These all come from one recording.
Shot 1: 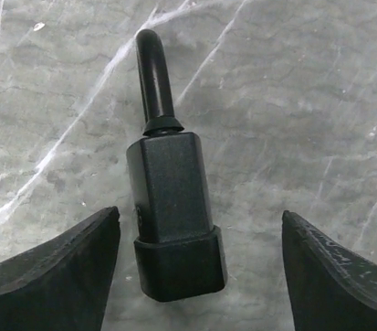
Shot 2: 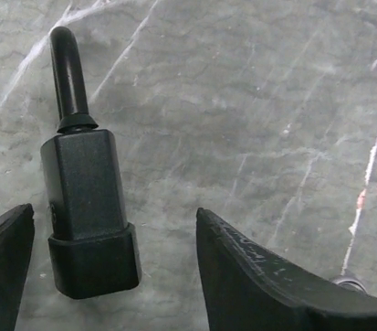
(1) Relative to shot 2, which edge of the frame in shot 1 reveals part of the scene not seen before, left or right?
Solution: left
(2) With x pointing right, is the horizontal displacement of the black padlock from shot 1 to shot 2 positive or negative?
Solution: negative
